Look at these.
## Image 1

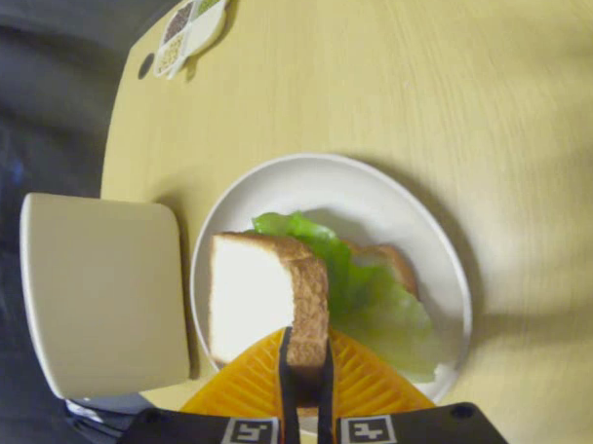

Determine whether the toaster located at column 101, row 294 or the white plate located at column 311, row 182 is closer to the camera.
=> white plate
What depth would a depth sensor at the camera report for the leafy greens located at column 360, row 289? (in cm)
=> 15.9
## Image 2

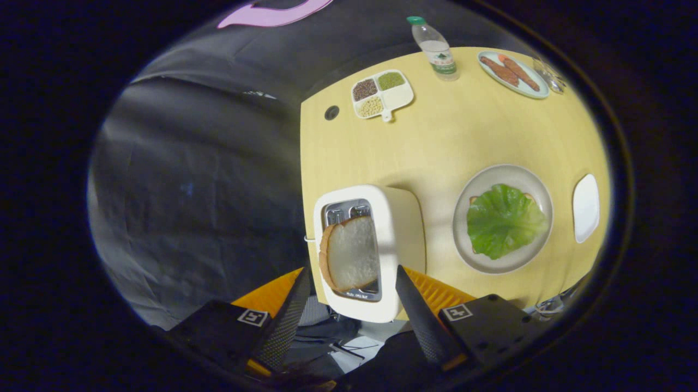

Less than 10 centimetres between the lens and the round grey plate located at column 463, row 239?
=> no
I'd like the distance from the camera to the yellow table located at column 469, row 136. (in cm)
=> 27.5
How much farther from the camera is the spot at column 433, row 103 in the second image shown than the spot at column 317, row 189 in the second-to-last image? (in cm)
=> 10.1
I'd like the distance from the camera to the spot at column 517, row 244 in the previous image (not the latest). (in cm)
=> 14.3
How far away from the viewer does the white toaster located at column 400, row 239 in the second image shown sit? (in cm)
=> 21.0
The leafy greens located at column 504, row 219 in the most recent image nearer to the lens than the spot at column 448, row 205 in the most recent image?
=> yes
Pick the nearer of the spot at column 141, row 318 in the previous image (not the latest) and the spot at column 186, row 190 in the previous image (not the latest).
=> spot at column 141, row 318 in the previous image (not the latest)
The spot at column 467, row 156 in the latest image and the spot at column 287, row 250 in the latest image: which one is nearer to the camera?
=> spot at column 467, row 156 in the latest image
